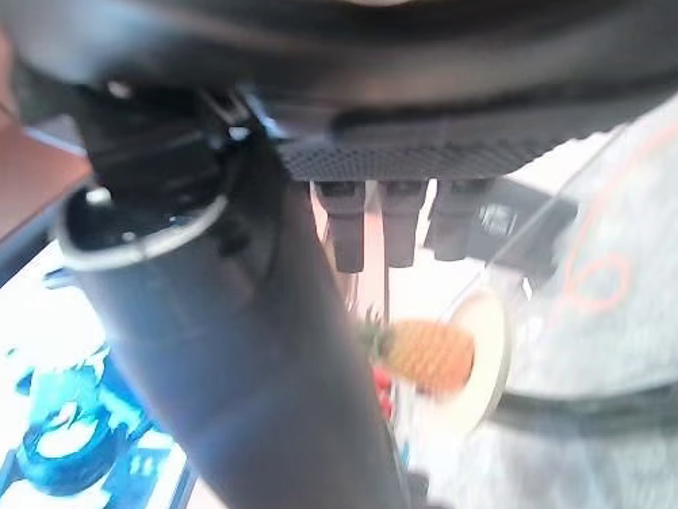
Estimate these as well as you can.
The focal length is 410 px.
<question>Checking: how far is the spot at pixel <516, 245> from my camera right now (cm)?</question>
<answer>Around 48.2 cm.</answer>
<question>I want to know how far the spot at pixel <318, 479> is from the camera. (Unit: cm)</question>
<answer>Depth: 8.5 cm.</answer>
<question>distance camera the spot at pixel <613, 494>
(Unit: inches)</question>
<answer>10.7 in or so.</answer>
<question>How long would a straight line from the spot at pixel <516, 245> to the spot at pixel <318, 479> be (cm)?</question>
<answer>~45.7 cm</answer>
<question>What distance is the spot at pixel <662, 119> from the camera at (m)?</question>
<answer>The camera is 0.340 m from the spot at pixel <662, 119>.</answer>
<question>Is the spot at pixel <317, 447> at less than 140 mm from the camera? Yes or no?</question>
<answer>yes</answer>
